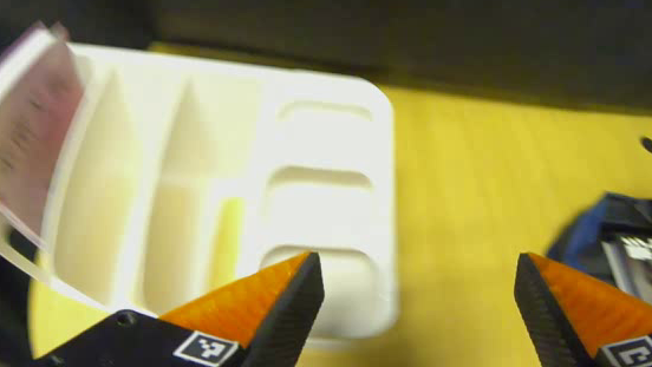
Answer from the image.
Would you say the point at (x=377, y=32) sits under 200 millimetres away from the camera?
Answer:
no
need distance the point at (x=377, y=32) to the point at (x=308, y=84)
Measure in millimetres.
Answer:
around 180 millimetres
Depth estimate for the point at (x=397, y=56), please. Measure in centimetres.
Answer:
around 48.7 centimetres
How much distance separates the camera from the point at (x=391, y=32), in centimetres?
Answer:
around 43.9 centimetres
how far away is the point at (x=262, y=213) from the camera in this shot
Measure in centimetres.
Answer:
around 28.6 centimetres
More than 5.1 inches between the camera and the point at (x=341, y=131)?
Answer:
yes
